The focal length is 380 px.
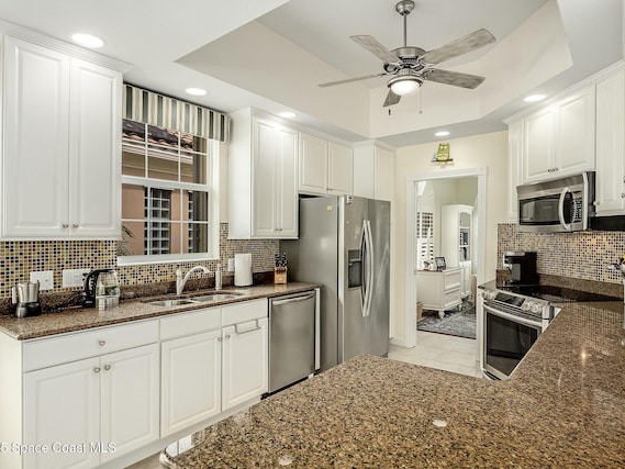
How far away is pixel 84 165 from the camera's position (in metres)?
2.38

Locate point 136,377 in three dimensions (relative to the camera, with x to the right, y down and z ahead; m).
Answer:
(-1.05, 0.86, 2.30)

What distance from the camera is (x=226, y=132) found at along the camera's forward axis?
3.49 m

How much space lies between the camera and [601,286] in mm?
3038

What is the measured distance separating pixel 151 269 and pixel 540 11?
3.58 metres

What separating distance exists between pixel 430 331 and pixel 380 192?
2308 millimetres

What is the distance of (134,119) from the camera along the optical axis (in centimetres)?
286

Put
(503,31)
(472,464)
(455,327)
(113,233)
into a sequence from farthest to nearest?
(455,327), (503,31), (113,233), (472,464)

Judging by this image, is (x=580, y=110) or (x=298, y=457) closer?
(x=298, y=457)

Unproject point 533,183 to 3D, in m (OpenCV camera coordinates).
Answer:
(1.88, -0.43, 3.20)

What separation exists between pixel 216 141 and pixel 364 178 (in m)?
1.86

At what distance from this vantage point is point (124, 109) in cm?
281

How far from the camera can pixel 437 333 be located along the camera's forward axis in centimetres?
540

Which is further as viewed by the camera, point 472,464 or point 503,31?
point 503,31

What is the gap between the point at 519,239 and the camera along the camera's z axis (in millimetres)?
3868

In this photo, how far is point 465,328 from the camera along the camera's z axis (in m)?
5.57

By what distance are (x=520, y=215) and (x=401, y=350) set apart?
7.18 feet

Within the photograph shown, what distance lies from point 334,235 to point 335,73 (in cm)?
175

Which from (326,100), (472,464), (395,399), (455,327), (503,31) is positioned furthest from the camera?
(455,327)

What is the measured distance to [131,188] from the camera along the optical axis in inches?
121

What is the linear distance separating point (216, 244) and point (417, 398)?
110 inches

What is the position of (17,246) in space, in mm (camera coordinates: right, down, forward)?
(-1814, 74, 2368)

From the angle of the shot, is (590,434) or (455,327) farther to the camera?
(455,327)
